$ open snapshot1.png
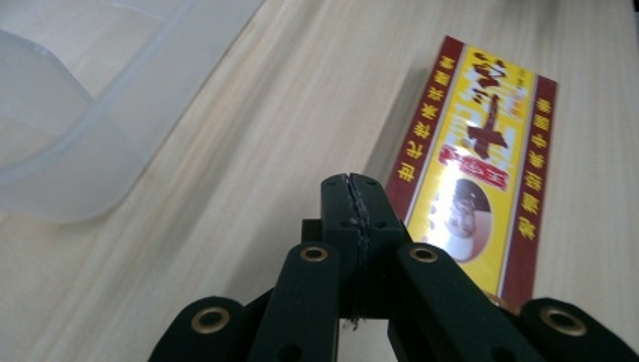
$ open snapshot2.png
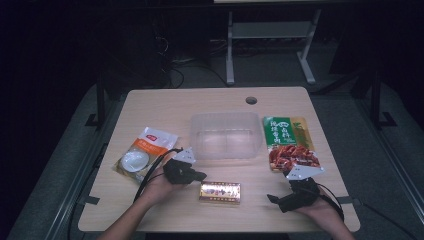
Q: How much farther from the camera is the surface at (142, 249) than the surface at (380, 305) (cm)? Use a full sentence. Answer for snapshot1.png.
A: Subtracting the depth of the surface at (380, 305) from that of the surface at (142, 249) gives 4.0 centimeters.
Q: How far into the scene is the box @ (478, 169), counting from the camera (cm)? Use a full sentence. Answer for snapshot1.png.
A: Relative to the camera, the box @ (478, 169) sits at a depth of 12.5 centimeters.
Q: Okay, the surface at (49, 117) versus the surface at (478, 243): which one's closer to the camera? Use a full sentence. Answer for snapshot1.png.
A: Between the surface at (478, 243) and the surface at (49, 117), the nearer to the camera turns out to be the surface at (478, 243).
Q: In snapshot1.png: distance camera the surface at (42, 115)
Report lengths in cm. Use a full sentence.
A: The surface at (42, 115) lies at roughly 13.7 centimeters from the camera.
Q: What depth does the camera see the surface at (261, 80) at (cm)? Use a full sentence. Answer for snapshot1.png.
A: Seen from the camera, the surface at (261, 80) lies at a depth of 16.2 centimeters.
